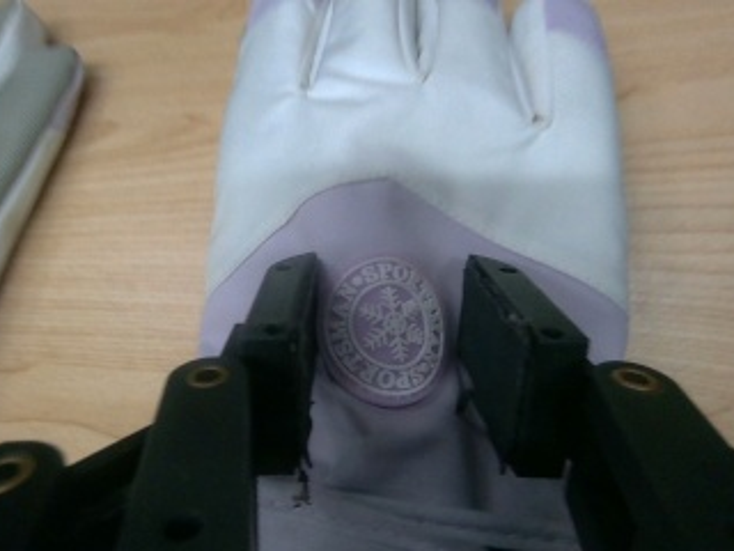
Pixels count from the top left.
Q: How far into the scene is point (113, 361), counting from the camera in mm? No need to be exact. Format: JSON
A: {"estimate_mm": 148}
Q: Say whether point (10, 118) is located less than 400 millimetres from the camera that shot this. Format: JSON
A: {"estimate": true}
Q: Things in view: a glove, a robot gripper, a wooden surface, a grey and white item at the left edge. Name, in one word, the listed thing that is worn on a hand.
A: Glove
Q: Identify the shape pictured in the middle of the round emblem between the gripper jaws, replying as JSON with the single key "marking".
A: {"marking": "snowflake"}
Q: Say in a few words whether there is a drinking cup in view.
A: No, there isn't one.
